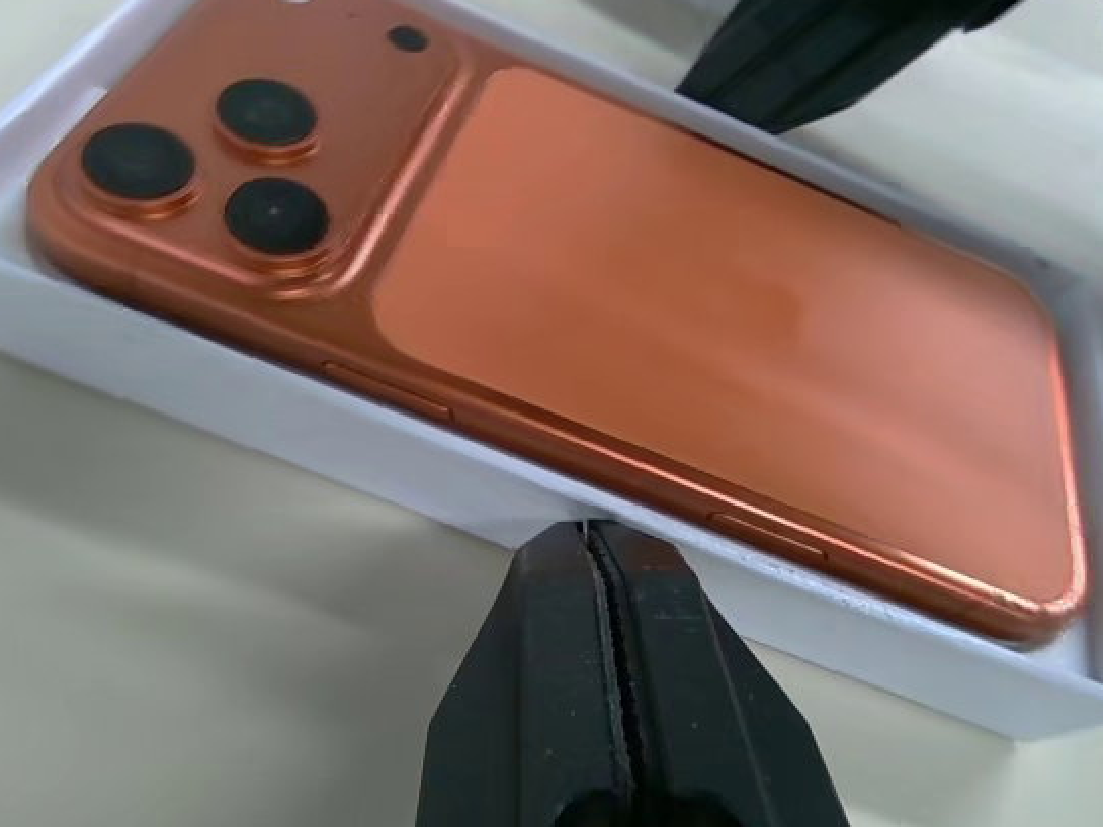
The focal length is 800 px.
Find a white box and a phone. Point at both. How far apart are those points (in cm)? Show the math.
White box: pixel (950, 660), depth: about 10.5 cm
Phone: pixel (324, 180), depth: about 10.5 cm
Gap across the image: about 10.4 cm
Depth gap = 10.5 - 10.5 = 0.0 cm
Straight-line distance = sqrt(gap across the image^2 + depth gap^2) = sqrt(10.4^2 + 0.0^2) = 10.4 cm
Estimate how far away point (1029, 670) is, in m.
0.103
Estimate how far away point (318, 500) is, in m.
0.115
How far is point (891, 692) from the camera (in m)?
0.120
